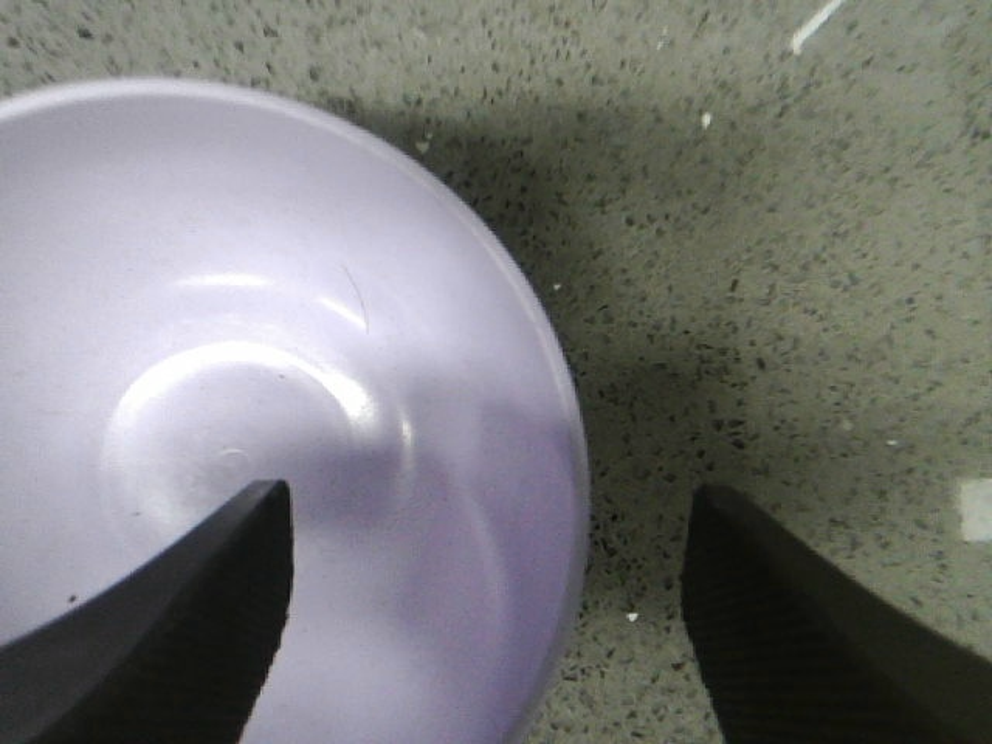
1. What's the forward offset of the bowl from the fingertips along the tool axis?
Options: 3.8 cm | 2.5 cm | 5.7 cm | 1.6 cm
5.7 cm
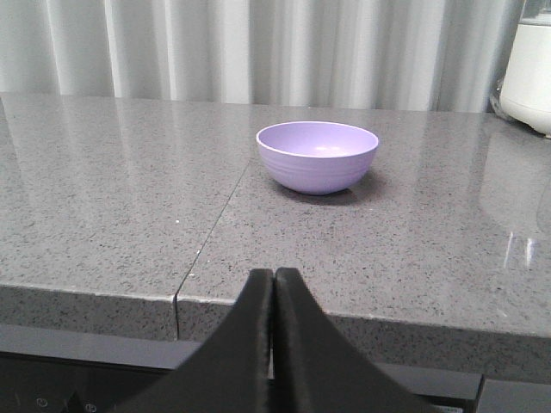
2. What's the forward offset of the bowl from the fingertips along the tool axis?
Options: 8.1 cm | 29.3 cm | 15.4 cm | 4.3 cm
29.3 cm
